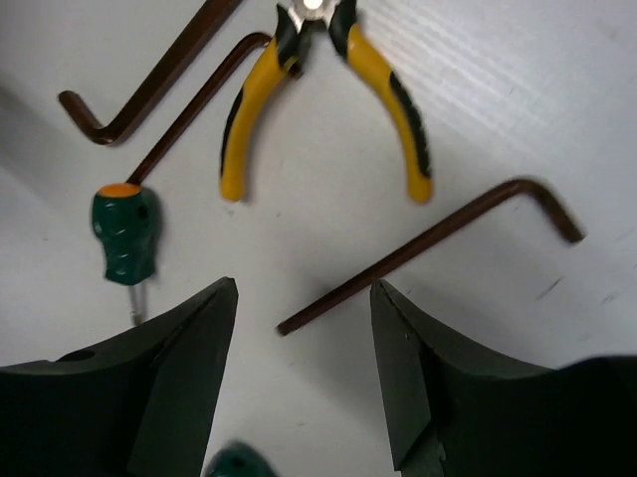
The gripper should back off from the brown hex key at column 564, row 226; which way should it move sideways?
left
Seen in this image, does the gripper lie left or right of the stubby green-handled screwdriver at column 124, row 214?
right
